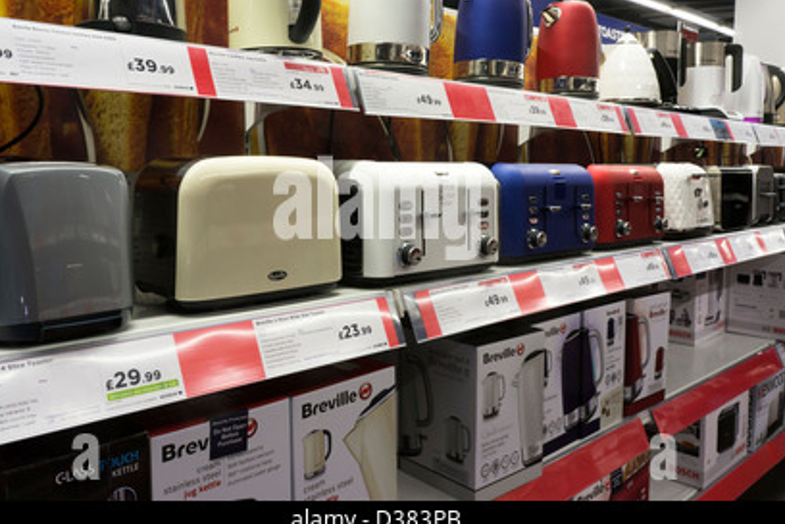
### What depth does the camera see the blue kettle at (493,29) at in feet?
5.6ft, roughly.

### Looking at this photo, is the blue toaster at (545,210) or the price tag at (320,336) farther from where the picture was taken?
the blue toaster

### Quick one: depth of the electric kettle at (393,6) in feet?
The camera is 5.0ft from the electric kettle at (393,6).

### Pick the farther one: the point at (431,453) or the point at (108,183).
The point at (431,453) is the more distant one.

